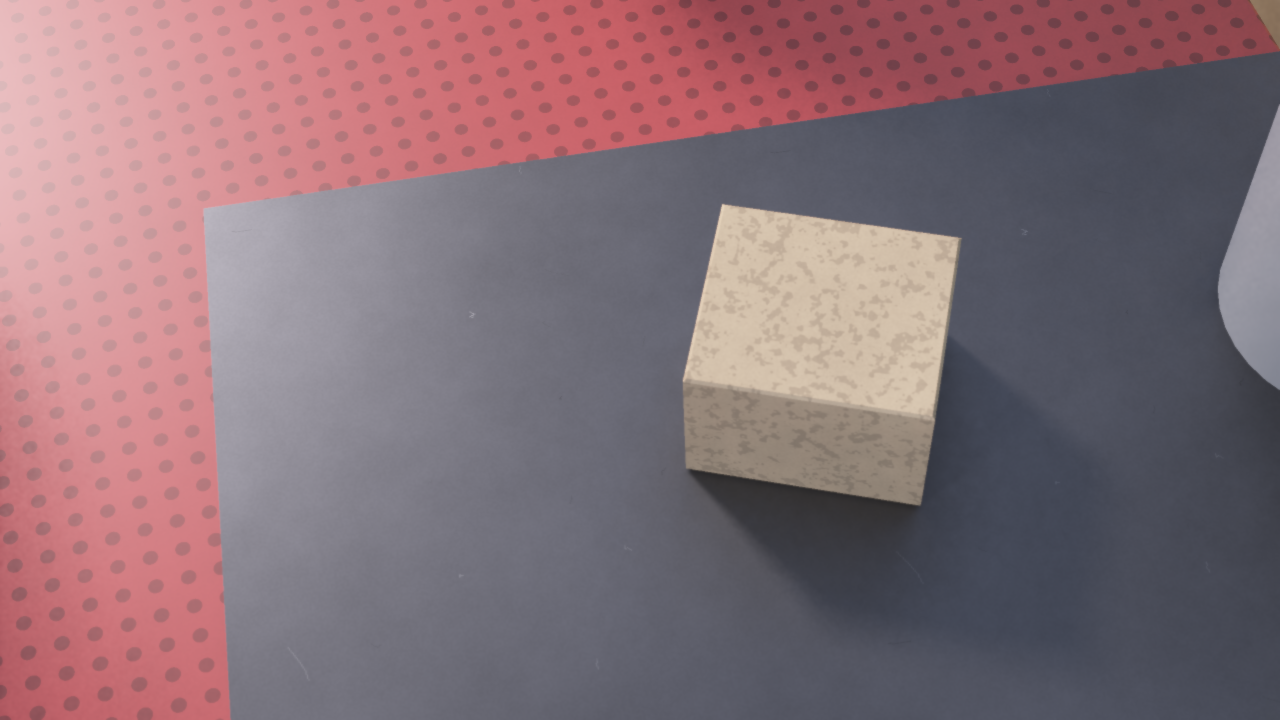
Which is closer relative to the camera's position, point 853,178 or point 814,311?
point 814,311

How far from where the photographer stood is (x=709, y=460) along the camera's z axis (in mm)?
574

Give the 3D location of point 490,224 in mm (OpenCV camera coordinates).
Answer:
(-46, -41, 629)

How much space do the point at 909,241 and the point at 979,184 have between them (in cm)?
7.8

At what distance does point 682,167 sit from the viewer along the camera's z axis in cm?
63.7

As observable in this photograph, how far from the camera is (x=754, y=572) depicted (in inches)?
22.19

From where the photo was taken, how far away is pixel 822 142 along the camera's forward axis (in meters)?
0.64

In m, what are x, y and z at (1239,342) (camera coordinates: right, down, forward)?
(0.172, -0.005, 0.593)

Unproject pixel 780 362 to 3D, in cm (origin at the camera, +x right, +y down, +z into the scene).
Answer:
(3.7, 0.1, 54.2)

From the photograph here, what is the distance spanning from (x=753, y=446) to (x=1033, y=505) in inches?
3.16

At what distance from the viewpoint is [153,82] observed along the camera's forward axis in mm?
666

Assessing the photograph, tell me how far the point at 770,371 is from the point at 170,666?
18.1 centimetres

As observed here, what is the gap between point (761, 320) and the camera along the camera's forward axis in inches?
21.62

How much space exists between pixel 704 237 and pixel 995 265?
0.286 feet

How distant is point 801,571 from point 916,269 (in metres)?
0.09

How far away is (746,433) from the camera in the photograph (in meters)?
0.56

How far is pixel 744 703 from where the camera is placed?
544 mm

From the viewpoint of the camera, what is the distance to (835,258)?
559 mm

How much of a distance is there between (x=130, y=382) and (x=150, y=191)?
0.07 meters

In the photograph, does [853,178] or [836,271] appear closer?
[836,271]
